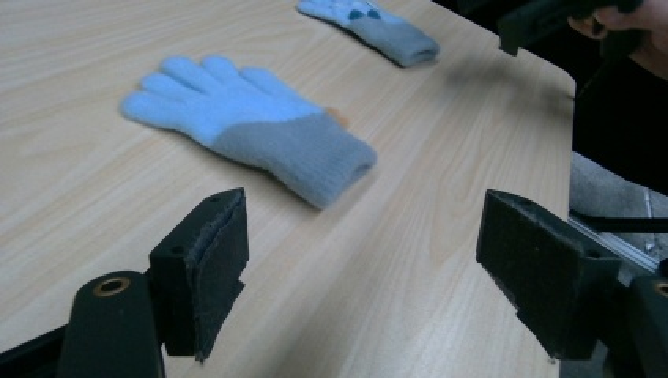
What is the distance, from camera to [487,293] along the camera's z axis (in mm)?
168

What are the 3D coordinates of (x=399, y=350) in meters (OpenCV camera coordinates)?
(0.027, 0.066, 0.139)

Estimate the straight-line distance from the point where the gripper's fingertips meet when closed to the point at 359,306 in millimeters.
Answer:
54

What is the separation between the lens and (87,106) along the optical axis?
0.174 meters

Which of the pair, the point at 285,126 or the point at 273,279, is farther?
the point at 285,126

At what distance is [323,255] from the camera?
0.517 ft

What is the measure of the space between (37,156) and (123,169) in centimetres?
3.5

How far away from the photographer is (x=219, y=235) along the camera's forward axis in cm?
7.8

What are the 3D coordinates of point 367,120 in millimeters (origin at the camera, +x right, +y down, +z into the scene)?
(23, -47, 231)

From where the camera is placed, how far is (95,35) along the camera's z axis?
0.211 metres

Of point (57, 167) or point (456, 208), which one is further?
point (456, 208)

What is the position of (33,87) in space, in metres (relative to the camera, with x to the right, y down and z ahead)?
(-0.153, -0.052, 0.173)

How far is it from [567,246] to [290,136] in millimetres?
134

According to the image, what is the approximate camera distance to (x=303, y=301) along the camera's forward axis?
142mm

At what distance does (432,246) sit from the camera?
0.585ft

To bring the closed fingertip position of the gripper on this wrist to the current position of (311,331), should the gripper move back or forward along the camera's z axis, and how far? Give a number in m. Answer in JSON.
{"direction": "forward", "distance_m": 0.021}

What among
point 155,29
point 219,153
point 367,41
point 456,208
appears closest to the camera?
point 219,153

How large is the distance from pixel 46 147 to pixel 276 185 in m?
0.105

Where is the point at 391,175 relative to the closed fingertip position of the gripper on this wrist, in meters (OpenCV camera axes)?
(0.024, -0.016, 0.090)

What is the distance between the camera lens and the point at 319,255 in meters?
0.157

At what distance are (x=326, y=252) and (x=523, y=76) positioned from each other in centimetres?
31.3

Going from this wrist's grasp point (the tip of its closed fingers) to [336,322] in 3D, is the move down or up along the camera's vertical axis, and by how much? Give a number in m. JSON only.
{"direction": "down", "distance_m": 0.047}

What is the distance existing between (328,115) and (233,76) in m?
0.064

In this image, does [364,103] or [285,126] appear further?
[364,103]

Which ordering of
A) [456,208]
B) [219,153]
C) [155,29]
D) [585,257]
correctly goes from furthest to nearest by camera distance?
[155,29] → [456,208] → [219,153] → [585,257]

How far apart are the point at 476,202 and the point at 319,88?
0.422 feet

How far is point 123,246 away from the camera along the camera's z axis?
0.136m
